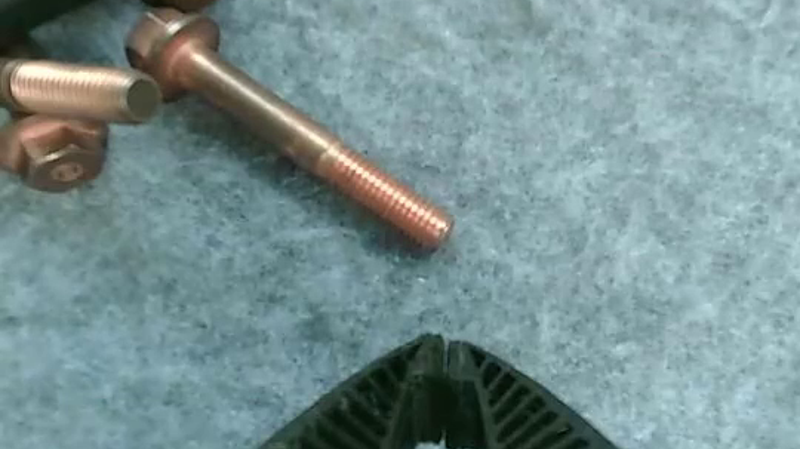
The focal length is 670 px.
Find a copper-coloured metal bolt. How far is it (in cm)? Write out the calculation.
Pixel: (172, 45)
Endpoints: (141, 20), (382, 218)
Size in the image = √((382 − 141)² + (218 − 20)²) = 312 px
True size ≈ 6.1 cm
Depth = focal length × true size / size in the image = 670 × 6.1 / 312 = 13.1 cm
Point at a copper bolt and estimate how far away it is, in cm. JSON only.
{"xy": [34, 86], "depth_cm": 11.3}
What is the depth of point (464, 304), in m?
0.139
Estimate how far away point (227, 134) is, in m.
0.144
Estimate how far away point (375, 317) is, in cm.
13.9
